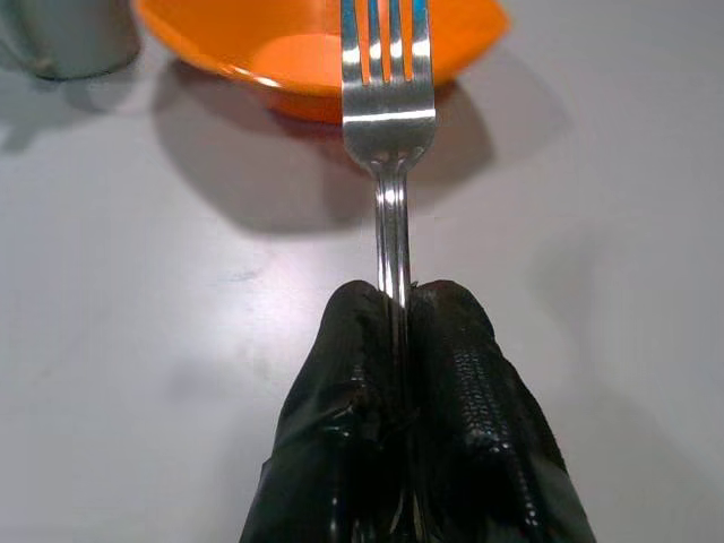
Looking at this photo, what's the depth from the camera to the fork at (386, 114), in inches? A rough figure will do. About 5in.
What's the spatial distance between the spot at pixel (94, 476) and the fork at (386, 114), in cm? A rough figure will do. approx 14cm
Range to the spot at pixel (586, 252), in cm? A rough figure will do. 22cm or so.
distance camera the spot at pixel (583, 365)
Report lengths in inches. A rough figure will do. Roughly 7in from the viewpoint.
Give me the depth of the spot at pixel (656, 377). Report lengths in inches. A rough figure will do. I'd say 7in.
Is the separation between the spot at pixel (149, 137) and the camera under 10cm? Nope.
